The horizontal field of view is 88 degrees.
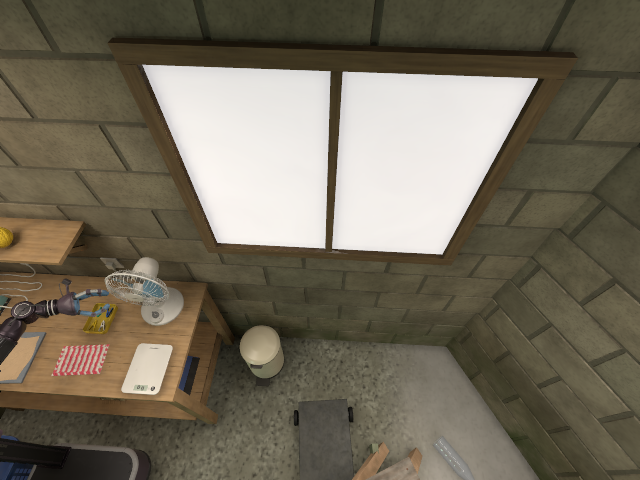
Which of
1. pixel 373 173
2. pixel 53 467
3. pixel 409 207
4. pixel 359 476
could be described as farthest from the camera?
pixel 53 467

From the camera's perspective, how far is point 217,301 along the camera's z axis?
2.014 meters

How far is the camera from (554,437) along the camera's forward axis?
1718mm

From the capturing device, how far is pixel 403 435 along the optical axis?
6.873ft

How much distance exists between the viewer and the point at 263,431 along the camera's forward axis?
6.904 feet

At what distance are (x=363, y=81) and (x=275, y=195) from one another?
51.8 centimetres

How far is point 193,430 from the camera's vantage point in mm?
2106

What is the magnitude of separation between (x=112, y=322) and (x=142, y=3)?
1.467m

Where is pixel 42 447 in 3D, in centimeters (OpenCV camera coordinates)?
(-138.4, 103.5, 165.7)

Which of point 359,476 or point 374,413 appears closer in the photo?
point 359,476

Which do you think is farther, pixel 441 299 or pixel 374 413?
pixel 374 413

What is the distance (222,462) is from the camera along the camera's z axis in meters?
2.007

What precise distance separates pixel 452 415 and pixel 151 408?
1.870m

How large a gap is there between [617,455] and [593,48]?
5.328 ft

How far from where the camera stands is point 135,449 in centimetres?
197.4

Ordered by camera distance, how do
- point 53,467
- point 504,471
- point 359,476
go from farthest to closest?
point 504,471 → point 53,467 → point 359,476

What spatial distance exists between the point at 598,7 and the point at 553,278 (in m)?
1.027

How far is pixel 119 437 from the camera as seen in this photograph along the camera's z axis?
208.2 cm

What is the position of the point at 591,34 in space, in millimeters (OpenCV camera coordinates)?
(609, -461, 746)

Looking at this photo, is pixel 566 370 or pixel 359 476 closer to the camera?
pixel 566 370

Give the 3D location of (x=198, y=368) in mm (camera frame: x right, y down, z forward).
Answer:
(-763, 807, 2088)

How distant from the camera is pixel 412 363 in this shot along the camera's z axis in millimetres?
2355

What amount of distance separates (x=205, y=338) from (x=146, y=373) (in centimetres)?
69.5
